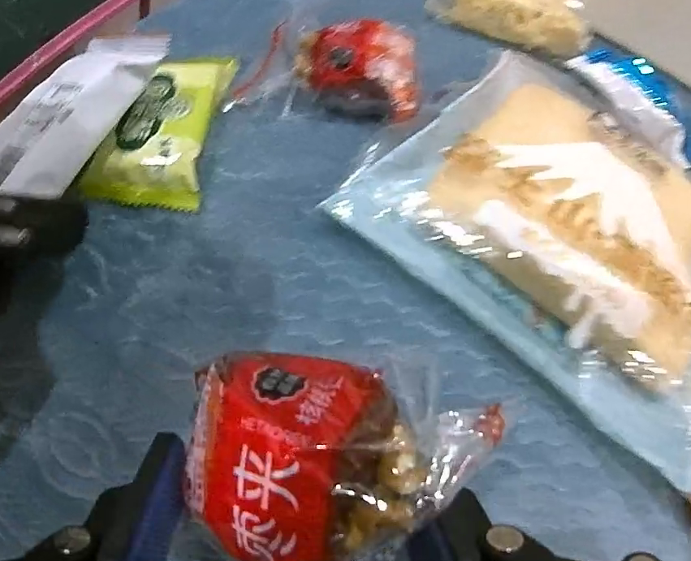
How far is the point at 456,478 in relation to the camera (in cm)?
8.6

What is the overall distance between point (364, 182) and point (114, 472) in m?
0.123

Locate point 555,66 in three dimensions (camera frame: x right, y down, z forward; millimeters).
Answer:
(116, -116, 234)

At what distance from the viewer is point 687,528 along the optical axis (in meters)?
0.125

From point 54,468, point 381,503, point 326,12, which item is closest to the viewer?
point 381,503

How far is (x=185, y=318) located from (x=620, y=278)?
0.134m

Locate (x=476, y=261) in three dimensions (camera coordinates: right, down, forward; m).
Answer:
(0.042, -0.006, 0.155)

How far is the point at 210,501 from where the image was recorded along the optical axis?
0.086m

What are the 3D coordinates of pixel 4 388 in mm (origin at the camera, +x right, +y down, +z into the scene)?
(-111, 34, 132)

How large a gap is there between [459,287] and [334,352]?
0.046 m

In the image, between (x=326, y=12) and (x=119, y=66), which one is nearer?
(x=119, y=66)

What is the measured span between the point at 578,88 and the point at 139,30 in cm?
23.4

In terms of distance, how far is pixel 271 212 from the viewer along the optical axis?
0.564 feet

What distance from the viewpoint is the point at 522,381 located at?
0.485 ft

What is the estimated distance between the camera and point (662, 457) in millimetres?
128

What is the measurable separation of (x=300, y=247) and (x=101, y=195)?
0.078 metres

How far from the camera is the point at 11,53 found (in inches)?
16.10

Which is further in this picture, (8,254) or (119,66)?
(119,66)

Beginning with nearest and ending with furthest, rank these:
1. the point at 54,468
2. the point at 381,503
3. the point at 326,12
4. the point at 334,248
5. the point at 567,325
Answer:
the point at 381,503, the point at 54,468, the point at 567,325, the point at 334,248, the point at 326,12

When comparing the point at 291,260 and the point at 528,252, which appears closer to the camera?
the point at 528,252

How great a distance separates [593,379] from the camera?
0.141 meters

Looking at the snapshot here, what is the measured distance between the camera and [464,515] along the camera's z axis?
84 millimetres

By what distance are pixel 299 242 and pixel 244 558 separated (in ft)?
0.350
